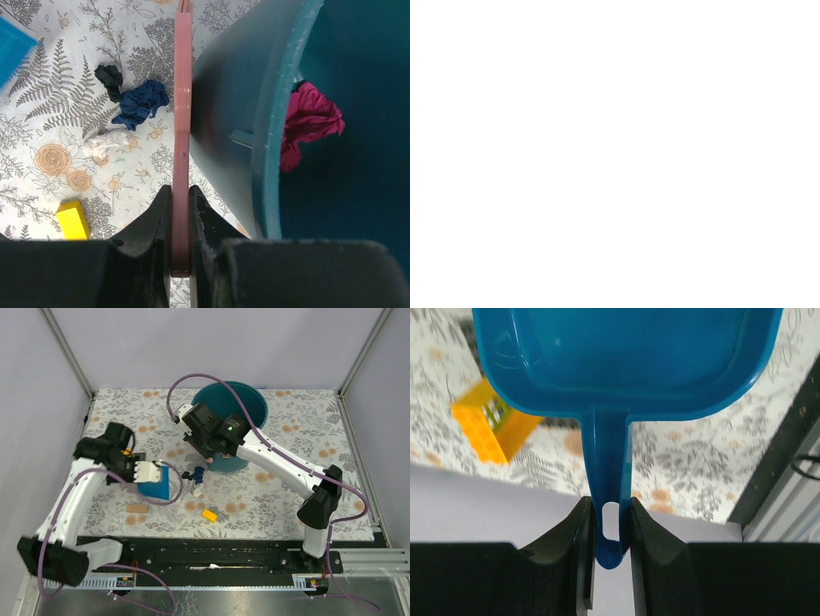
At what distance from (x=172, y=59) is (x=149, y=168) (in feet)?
0.462

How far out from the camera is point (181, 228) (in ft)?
0.356

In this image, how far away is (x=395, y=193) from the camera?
26.5 cm

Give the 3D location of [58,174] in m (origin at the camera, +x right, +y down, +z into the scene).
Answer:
(-0.182, 0.025, 0.329)

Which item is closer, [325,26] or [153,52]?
[325,26]

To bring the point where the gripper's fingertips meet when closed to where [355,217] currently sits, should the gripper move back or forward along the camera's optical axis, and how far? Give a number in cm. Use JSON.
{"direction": "forward", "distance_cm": 12.4}

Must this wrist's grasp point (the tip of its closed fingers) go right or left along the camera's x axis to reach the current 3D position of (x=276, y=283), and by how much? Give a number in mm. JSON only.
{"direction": "right", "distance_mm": 21}

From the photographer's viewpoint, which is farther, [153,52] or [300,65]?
[300,65]

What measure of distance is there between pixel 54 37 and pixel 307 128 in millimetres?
317

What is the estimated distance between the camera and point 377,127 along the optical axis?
30.5 centimetres

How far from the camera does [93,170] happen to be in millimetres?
341

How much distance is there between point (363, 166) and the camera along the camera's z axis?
30.4 cm

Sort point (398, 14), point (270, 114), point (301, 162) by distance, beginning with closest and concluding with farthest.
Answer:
point (270, 114) < point (398, 14) < point (301, 162)

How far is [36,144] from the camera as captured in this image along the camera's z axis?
1.034ft

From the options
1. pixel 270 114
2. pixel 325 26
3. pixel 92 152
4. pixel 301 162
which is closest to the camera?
pixel 270 114

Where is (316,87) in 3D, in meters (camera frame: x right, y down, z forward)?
(0.140, -0.085, 0.363)

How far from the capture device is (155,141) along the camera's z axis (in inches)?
14.03

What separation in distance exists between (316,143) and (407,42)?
0.136 meters

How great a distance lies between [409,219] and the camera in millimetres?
244

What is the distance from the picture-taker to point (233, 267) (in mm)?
32

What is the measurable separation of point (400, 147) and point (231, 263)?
0.310m

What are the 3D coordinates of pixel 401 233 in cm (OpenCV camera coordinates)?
(16.1, 6.5, 24.0)

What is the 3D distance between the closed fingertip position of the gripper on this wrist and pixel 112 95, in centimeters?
21.3

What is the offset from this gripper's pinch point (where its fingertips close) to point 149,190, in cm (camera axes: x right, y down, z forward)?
(-6.1, 2.9, 21.9)

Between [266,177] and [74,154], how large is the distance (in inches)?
11.82

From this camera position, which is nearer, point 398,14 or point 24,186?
point 398,14

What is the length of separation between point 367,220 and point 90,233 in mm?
315
